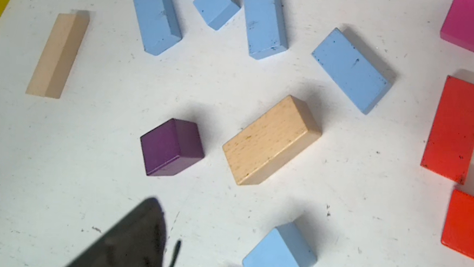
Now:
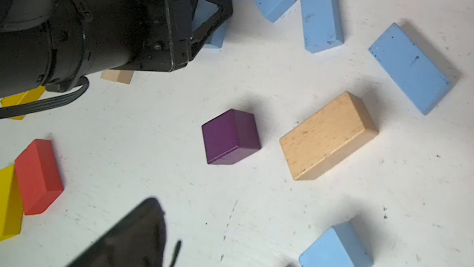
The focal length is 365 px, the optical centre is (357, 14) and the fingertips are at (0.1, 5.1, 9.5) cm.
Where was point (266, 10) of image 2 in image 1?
[209, 17]
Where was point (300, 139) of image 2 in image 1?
[243, 145]
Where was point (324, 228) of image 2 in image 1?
[267, 230]
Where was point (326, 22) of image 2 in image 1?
[270, 29]
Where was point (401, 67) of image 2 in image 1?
[342, 70]
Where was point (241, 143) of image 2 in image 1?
[183, 153]
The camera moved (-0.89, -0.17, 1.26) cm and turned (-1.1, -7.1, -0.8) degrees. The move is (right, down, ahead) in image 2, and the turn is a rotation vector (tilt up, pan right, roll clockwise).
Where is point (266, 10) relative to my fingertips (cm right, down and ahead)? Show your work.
Match in image 1: (209, 17)
Lens distortion: small
With the camera's turn undone = (209, 17) rotated by (1.1, 7.1, 0.8) degrees = (259, 8)
Parallax in x = 259 - 266 = -7 px, too small to triangulate
Estimated depth ≈ 31.9 cm
Right of the camera = (x - centre x) · depth / focal length = (266 - 357) · 31.9 / 365 = -8.0 cm
Down from the camera = (y - centre y) · depth / focal length = (10 - 14) · 31.9 / 365 = -0.3 cm
From the fingertips = (right, down, depth) - fingertips = (-8.0, -0.3, 31.9) - (0.1, 5.1, 9.5) = (-8.1, -5.4, 22.4) cm
Between the fingers? no
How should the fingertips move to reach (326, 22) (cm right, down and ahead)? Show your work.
Match in image 1: (270, 29)
Lens distortion: small
With the camera's turn undone = (270, 29) rotated by (1.1, 7.1, 0.8) degrees = (317, 21)
Parallax in x = 317 - 326 = -9 px, too small to triangulate
Estimated depth ≈ 29.5 cm
Right of the camera = (x - centre x) · depth / focal length = (326 - 357) · 29.5 / 365 = -2.5 cm
Down from the camera = (y - centre y) · depth / focal length = (22 - 14) · 29.5 / 365 = 0.6 cm
From the fingertips = (right, down, depth) - fingertips = (-2.5, 0.6, 29.5) - (0.1, 5.1, 9.5) = (-2.6, -4.5, 20.0) cm
Between the fingers? no
